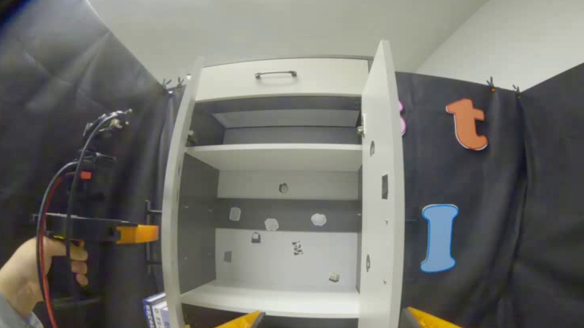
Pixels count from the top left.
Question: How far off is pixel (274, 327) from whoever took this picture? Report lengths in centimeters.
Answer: Somewhere near 75 cm.

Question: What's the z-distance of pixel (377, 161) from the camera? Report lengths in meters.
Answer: About 0.41 m.

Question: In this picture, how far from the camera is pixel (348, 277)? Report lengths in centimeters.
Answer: It's roughly 76 cm from the lens.

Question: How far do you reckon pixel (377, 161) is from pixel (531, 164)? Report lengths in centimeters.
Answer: Estimated: 92 cm.

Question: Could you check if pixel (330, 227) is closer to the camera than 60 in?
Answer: yes

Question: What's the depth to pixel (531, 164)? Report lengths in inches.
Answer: I'd estimate 29 in.

